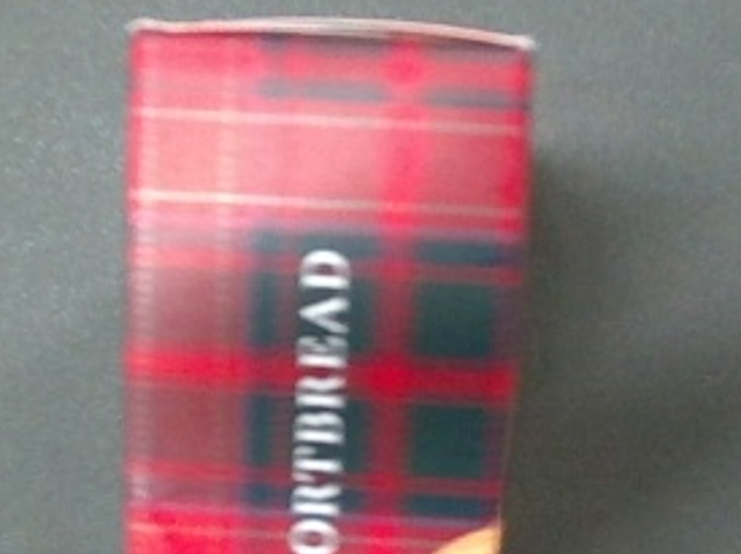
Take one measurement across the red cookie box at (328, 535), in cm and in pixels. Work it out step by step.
Real size ≈ 3.3 cm
Edge pixels: (125, 531), (452, 538)
Apparent size = sqrt((452 - 125)^2 + (538 - 531)^2) = 327 px
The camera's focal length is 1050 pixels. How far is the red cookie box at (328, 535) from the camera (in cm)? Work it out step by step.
Depth = focal length * real size / apparent size = 1050 * 3.3 / 327 = 10.6 cm
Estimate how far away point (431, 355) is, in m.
0.102
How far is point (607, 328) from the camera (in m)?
0.198
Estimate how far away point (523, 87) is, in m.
0.099
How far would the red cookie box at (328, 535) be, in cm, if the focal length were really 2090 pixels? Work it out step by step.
Depth = focal length * real size / apparent size = 2090 * 3.3 / 327 = 21.1 cm
